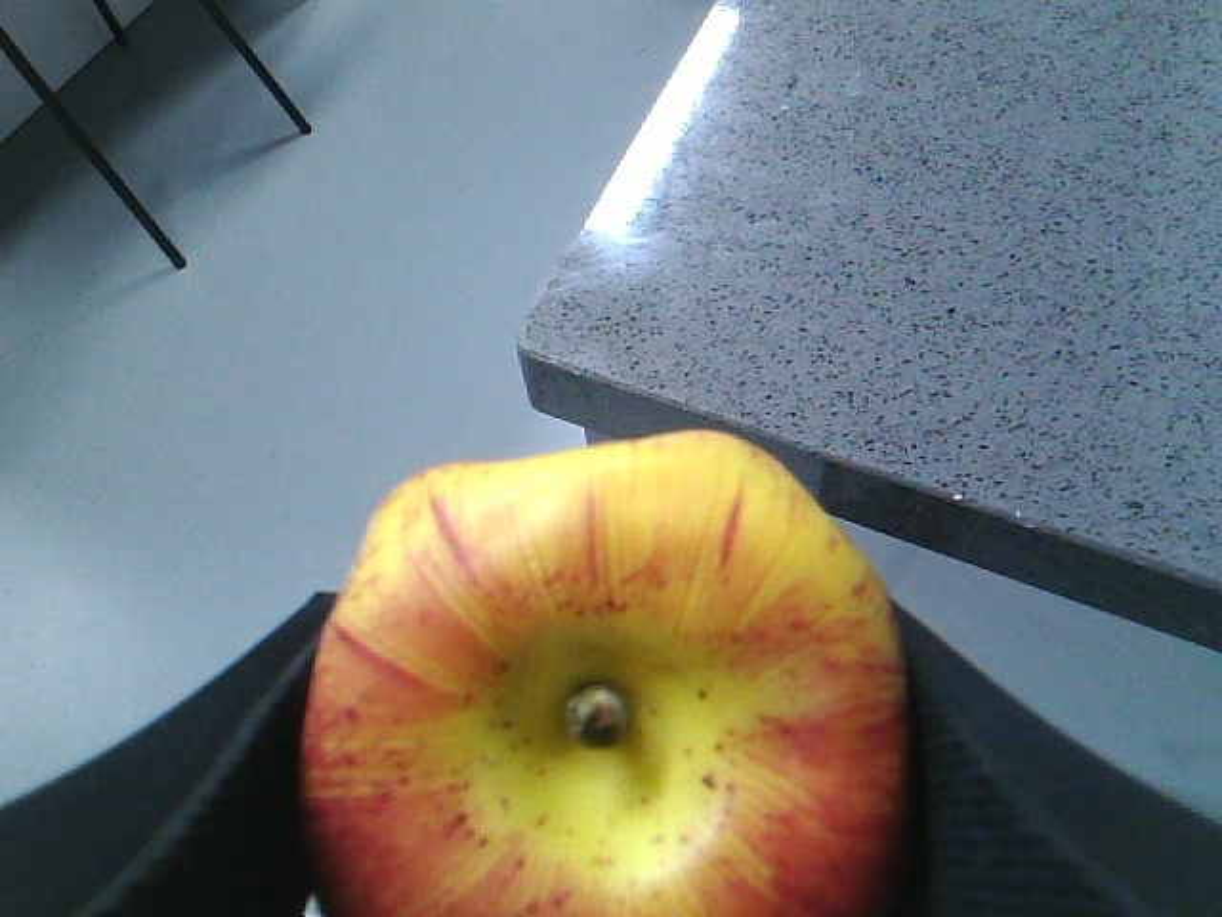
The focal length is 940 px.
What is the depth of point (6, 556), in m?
1.275
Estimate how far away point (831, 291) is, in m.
0.352
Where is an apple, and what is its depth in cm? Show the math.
Location: (602, 572)
Endpoints: (314, 673), (904, 673)
Size in the image = 904 − 314 = 590 px
Actual size ≈ 5.7 cm
Distance from the camera = focal length × actual size ÷ size in the image = 940 × 5.7 ÷ 590 = 9.1 cm
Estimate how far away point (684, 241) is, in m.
0.370
